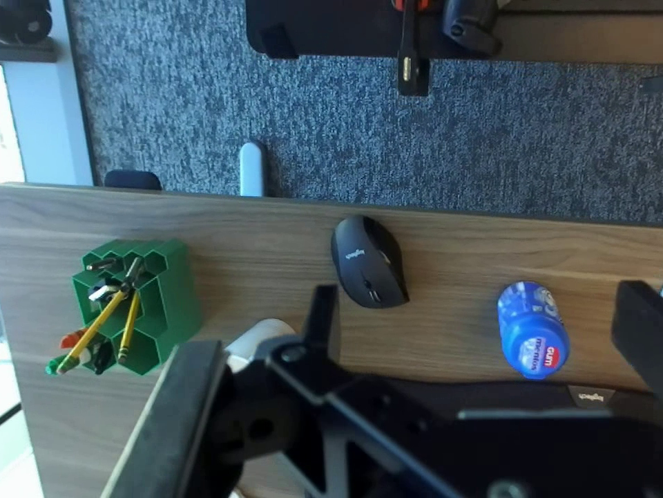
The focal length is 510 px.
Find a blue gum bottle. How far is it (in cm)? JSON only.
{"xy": [532, 332], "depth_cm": 42.2}
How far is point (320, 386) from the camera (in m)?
0.102
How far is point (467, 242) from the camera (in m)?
0.509
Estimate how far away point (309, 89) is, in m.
1.209
